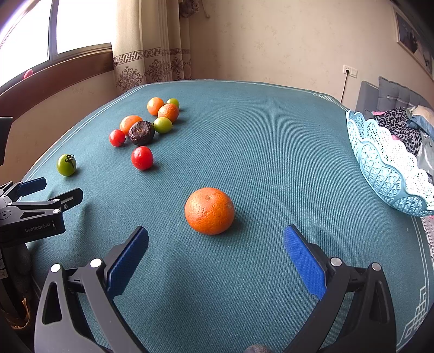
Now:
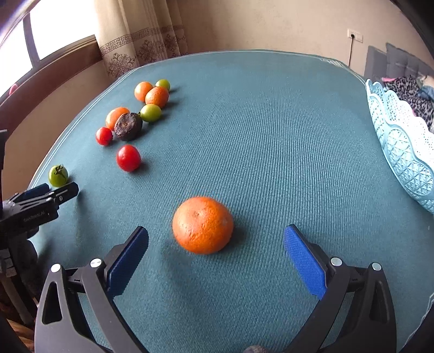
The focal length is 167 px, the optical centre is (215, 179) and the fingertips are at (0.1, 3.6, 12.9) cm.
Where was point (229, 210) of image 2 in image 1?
[232, 202]
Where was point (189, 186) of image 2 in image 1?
[196, 186]
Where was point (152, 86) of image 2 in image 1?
[163, 102]
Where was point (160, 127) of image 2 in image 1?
[169, 138]
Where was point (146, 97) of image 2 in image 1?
[159, 110]
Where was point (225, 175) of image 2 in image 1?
[227, 179]
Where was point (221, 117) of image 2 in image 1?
[224, 136]
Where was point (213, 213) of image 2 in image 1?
[221, 198]
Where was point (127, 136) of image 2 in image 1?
[140, 141]
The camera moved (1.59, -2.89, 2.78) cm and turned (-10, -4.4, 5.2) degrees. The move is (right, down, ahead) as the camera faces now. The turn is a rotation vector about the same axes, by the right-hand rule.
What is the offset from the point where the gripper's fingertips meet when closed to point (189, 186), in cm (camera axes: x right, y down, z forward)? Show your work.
Match in image 1: (196, 186)
Lens distortion: small
Corrected for the turn = (196, 186) rotated by (10, 4.4, -5.2) degrees = (208, 158)
Parallax in y = 158 - 186 = -28 px
Pixels from centre = 158 - 179 = -21 px
Depth = (focal length * move down - pixels from centre * move ahead) / parallax = (167 * (-2.89) - (-21) * 2.78) / (-28) = (-482.63 - (-58.38)) / (-28) = -424.25 / (-28) = 15.2 cm
Right of the camera = (x - centre x) * depth / focal length = (189 - 215) * 15.2 / 167 = -2.4 cm
Down from the camera = (y - centre y) * depth / focal length = (186 - 179) * 15.2 / 167 = 0.6 cm
Offset = (right, down, depth) - fingertips = (-2.4, 0.6, 15.2) - (0.1, 3.6, 12.9) = (-2.5, -3.0, 2.3) cm
If I closed now, would that point be between the fingertips? no
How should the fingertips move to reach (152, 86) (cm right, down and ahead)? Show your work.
Match in image 1: (163, 102)
Lens distortion: too large to triangulate
Estimated depth ~ 25.3 cm
Right of the camera ~ -11.5 cm
Down from the camera ~ -16.7 cm
Offset = (right, down, depth) - fingertips = (-11.5, -16.7, 25.3) - (0.1, 3.6, 12.9) = (-11.6, -20.3, 12.4) cm
If I closed now, would that point be between the fingertips? no
